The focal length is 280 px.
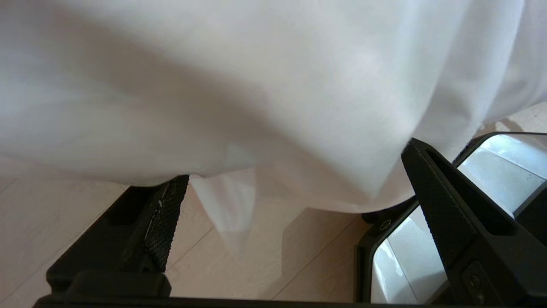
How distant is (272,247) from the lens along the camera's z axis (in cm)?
60.4

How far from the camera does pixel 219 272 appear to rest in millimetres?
600

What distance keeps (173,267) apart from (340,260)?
14.20 inches

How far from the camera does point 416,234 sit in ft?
1.195

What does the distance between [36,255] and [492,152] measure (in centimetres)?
86.0

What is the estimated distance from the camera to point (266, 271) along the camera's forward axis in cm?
60.2

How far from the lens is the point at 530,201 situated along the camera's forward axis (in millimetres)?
369

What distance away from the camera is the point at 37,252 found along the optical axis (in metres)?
0.586

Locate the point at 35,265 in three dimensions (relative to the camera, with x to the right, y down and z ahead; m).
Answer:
(-0.504, 0.229, 0.583)

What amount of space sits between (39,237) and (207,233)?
361mm

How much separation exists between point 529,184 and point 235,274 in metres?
0.535

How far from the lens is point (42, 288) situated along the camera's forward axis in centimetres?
58.1

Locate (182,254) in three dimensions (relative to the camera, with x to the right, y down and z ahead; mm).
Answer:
(-193, 205, 584)

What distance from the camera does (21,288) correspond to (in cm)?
57.7

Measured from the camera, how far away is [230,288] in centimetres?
60.3

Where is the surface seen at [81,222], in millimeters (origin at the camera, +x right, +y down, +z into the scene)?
(-414, 141, 594)

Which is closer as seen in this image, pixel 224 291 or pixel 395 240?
pixel 395 240

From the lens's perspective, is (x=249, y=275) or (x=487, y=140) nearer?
(x=487, y=140)

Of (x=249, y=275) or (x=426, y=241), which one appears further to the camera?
(x=249, y=275)

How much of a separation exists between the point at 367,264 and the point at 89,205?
573mm

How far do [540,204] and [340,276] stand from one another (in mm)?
372
